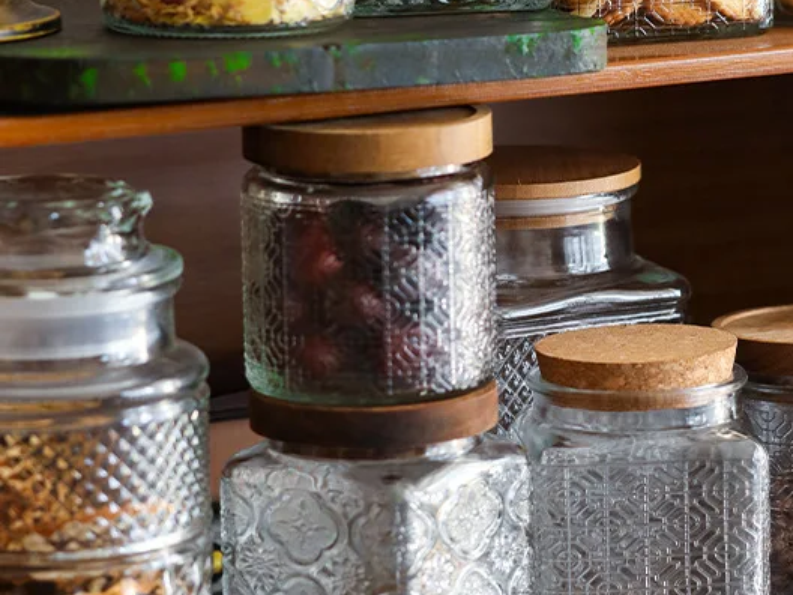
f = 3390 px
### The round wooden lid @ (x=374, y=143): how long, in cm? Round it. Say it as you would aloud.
ten centimetres

